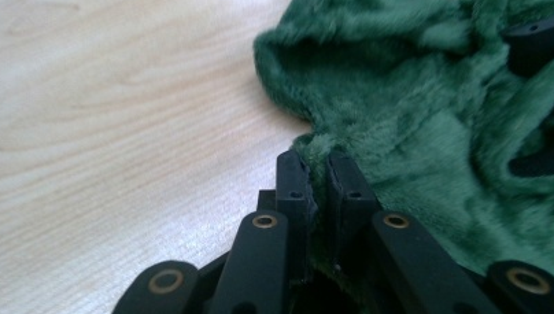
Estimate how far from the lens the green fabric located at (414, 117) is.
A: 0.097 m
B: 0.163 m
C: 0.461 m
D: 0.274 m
A: 0.097 m

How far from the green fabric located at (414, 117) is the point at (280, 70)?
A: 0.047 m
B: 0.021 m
A: 0.047 m

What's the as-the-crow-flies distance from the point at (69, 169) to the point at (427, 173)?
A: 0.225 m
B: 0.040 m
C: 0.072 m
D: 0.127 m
D: 0.127 m

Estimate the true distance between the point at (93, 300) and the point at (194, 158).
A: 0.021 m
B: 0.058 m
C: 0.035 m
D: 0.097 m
B: 0.058 m

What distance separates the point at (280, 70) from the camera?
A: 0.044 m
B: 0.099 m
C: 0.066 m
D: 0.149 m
B: 0.099 m

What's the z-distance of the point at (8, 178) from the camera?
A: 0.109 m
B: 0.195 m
A: 0.109 m

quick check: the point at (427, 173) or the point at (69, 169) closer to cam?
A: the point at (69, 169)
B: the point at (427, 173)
B: the point at (427, 173)

